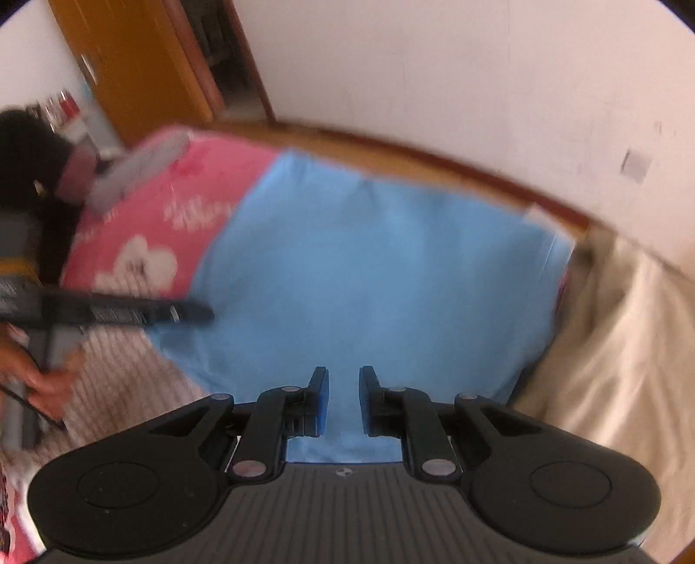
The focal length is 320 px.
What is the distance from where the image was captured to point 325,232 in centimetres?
27.6

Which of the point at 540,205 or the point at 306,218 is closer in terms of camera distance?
the point at 306,218

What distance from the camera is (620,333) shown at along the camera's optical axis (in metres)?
0.14

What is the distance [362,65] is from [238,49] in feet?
2.49

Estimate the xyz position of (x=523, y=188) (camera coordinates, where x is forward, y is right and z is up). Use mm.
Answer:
(1020, 667, 413)

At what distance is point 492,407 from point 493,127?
113.3 centimetres

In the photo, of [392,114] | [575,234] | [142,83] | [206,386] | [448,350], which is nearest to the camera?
[448,350]

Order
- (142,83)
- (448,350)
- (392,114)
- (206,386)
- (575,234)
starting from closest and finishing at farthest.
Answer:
1. (448,350)
2. (206,386)
3. (575,234)
4. (392,114)
5. (142,83)

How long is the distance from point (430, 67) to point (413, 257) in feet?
3.27

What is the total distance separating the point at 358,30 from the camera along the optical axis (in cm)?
86.1

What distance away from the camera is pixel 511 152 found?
93.8cm

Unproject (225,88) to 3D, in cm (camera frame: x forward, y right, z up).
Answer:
(213.9, -100.6, 176.5)

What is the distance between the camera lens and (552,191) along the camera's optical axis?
0.94 meters

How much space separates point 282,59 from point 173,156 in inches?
37.36

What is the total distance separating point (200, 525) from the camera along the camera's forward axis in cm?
3.9

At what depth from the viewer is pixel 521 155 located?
3.020ft

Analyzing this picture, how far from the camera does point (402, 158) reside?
1.28 m

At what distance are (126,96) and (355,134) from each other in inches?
56.02

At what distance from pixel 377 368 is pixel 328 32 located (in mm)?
1297

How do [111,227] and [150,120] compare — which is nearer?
[111,227]

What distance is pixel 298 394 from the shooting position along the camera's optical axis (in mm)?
92

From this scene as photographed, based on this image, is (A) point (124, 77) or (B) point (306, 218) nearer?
(B) point (306, 218)

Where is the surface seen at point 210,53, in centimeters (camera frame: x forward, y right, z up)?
(194.9, -113.9, 207.4)
